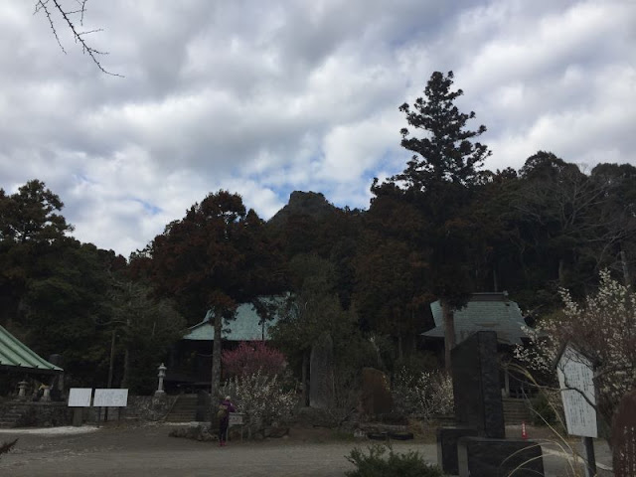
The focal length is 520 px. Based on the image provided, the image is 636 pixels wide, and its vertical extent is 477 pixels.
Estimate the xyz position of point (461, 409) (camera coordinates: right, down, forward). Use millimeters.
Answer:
(2365, 2823, 8555)

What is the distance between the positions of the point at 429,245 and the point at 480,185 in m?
4.19

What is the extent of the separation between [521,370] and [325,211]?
52.1 m

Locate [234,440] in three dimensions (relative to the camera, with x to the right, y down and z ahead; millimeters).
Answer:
(-2372, 5712, 14672)

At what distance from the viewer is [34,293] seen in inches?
1087

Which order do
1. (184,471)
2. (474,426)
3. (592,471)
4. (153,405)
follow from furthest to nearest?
(153,405) > (184,471) > (474,426) > (592,471)

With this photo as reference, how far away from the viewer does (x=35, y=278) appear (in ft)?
95.2

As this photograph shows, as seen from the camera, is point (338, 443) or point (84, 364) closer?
point (338, 443)

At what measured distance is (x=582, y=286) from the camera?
34781mm

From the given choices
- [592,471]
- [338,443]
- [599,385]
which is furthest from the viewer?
[338,443]

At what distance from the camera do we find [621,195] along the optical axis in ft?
128

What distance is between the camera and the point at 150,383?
28.8m

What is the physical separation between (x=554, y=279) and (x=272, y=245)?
2528cm

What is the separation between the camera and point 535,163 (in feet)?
145

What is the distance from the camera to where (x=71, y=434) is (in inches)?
678

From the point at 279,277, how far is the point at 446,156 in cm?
1265

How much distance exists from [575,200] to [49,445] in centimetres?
3494

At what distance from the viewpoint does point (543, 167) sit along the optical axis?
41906 millimetres

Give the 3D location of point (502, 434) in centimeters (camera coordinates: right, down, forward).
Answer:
(242, 258, 682)

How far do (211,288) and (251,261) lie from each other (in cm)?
171

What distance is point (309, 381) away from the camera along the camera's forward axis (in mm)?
22000

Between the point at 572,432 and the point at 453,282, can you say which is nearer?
the point at 572,432

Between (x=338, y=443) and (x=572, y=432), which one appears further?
(x=338, y=443)
